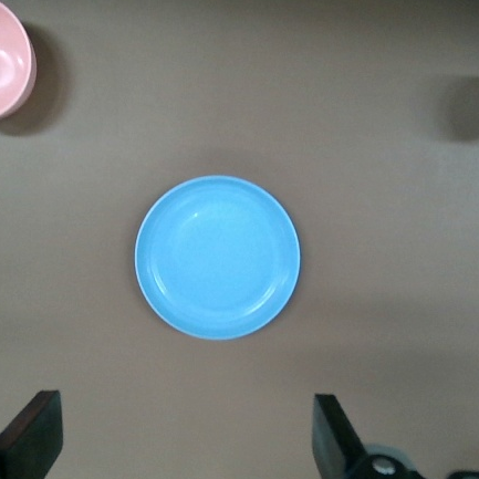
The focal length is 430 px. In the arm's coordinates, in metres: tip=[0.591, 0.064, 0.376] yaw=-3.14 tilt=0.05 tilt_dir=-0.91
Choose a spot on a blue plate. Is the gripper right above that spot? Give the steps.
Blue plate: at (218, 251)
Spot straight below the gripper: (216, 272)
Gap right in the image ≈ 0.003 m
Gap up in the image ≈ 0.026 m
Image right, in the arm's axes = (cos(yaw), sin(yaw)) = (cos(-3.14), sin(-3.14)) = (-1.000, -0.002)
Image up, in the arm's axes = (-sin(yaw), cos(yaw)) = (0.002, -1.000)
Move = gap right × image right + gap up × image up = 0.003 × (-1.000, -0.002) + 0.026 × (0.002, -1.000) = (-0.003, -0.026) m
Goal = tip + move = (0.591, 0.064) + (-0.003, -0.026) = (0.588, 0.038) m
Distance to move = √((-0.003)² + (-0.026)²) = 0.026 m
Lined up (within 0.02 m)? 0.026 ≥ 0.02, so no
